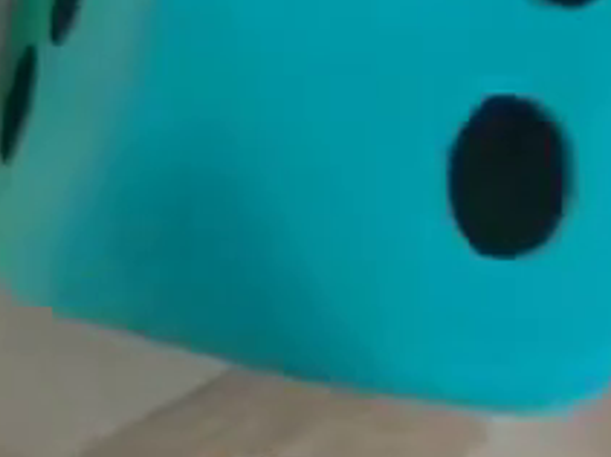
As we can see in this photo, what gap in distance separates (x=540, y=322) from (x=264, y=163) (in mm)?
35

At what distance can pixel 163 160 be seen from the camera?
3.30 inches

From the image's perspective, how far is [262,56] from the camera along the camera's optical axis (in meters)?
0.082

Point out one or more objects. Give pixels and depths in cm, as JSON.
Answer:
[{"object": "die", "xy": [392, 88], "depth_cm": 8.8}]

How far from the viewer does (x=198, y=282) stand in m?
0.088

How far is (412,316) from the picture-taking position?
0.303 feet

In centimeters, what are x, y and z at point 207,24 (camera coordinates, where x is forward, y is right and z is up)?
(8.1, -0.9, 1.7)

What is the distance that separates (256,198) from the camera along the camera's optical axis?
85 mm

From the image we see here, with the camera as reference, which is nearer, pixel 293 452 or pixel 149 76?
pixel 149 76

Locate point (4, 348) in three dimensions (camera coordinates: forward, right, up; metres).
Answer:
(0.152, -0.051, -0.020)

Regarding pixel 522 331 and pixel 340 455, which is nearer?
pixel 522 331

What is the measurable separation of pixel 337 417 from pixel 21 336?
0.067 m

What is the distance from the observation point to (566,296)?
10.1 cm

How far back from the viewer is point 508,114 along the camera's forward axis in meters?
0.094

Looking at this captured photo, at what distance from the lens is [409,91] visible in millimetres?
88

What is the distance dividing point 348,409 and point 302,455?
1.3 centimetres

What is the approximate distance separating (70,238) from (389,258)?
3.1cm
